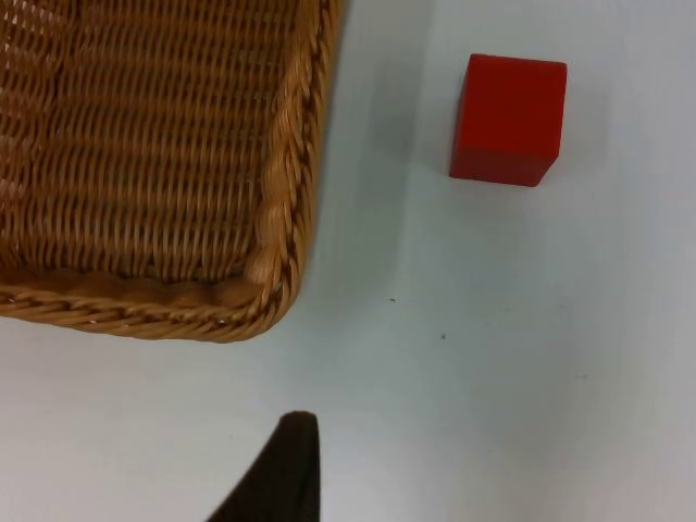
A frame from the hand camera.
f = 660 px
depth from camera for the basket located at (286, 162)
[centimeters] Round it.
Approx. 33 centimeters
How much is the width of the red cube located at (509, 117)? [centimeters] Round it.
Approx. 5 centimeters
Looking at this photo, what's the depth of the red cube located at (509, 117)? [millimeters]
Approx. 333 millimeters
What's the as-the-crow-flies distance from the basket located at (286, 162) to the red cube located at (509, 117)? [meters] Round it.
Approx. 0.11 meters
